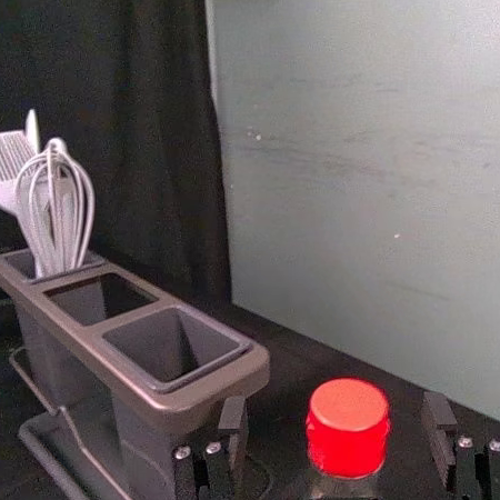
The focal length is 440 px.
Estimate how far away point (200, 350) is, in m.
0.24
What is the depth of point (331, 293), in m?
0.88
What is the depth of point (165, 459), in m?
0.20
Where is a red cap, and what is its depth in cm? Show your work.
Position in the image: (348, 416)
Opposite edges: (348, 378), (348, 477)
Apparent size = 477 - 378 = 99 px
Real size ≈ 3.5 cm
Depth = focal length · real size / apparent size = 440 · 3.5 / 99 = 15.6 cm
